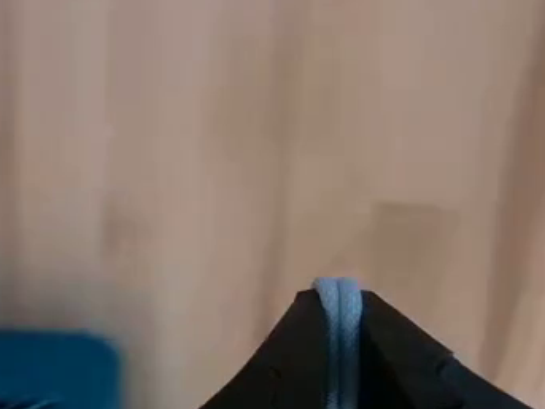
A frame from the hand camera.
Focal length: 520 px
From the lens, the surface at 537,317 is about 29 centimetres away.
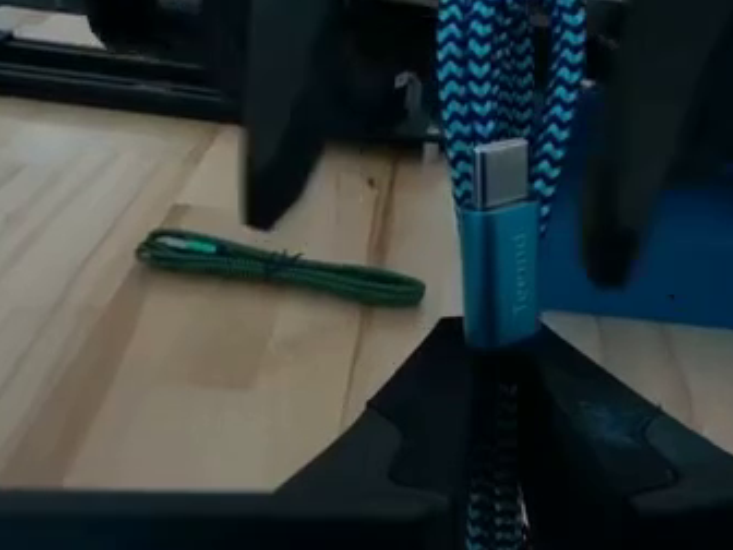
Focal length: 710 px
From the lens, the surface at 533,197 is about 9 centimetres away.
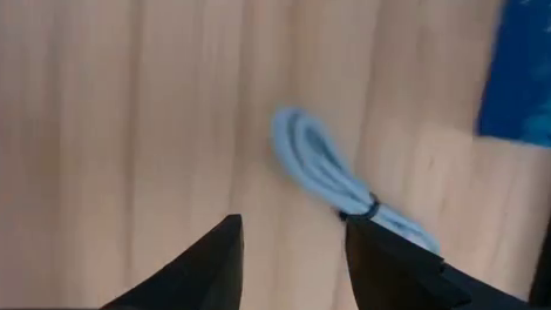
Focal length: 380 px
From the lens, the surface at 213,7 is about 14 centimetres away.
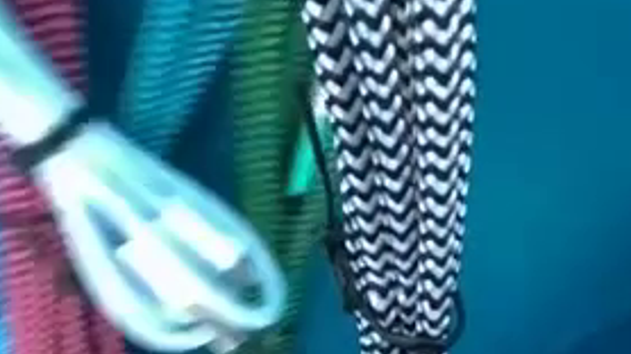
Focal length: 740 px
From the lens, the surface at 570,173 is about 16 centimetres away.
